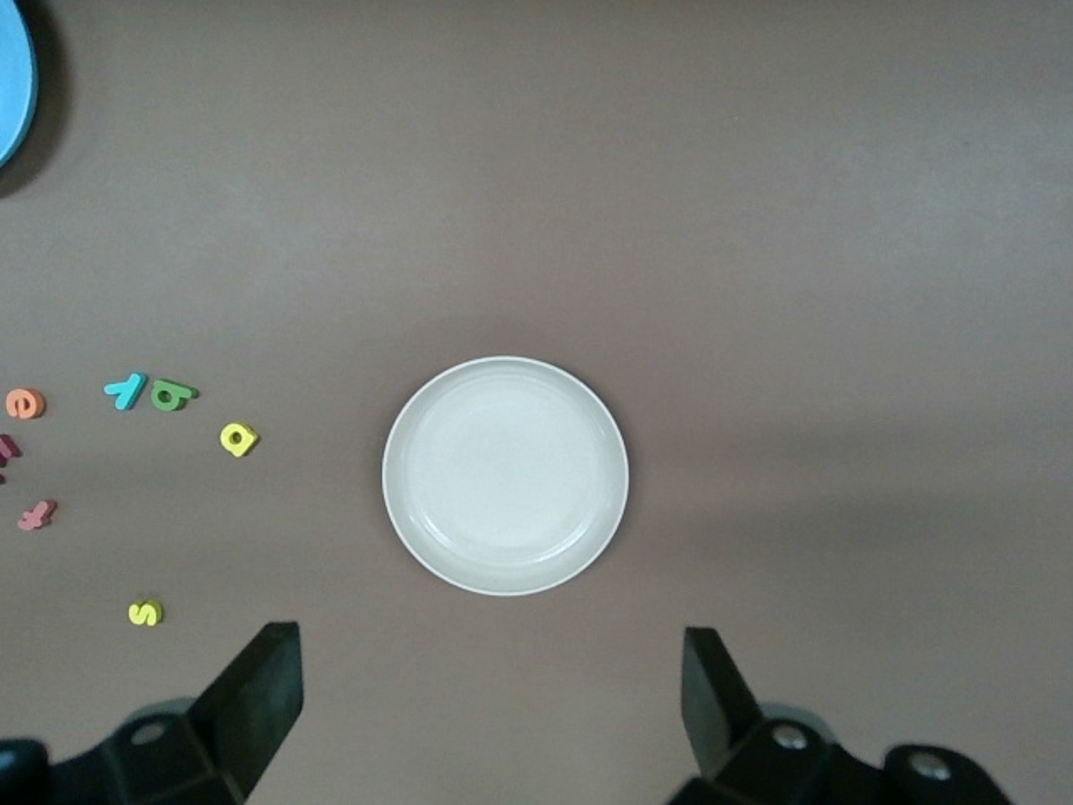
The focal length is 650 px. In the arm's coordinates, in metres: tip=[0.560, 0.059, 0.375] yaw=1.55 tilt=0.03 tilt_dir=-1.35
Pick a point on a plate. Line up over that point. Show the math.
Plate: pixel (505, 457)
Going straight down, the gripper lands at: (536, 421)
Error right in the image: about -0.026 m
Error up in the image: about -0.030 m
Image right, in the arm's axes = (cos(yaw), sin(yaw)) = (cos(1.55), sin(1.55)) = (0.021, 1.000)
Image up, in the arm's axes = (-sin(yaw), cos(yaw)) = (-1.000, 0.021)
Move = error right * image right + error up * image up = -0.026 * (0.021, 1.000) + (-0.030) * (-1.000, 0.021) = (0.029, -0.027) m
New position = tip + move = (0.560, 0.059) + (0.029, -0.027) = (0.589, 0.032) m
Length of the move = sqrt(0.029^2 + (-0.027)^2) = 0.040 m
Lined up before the move (within 0.02 m)? 0.040 >= 0.02, so no
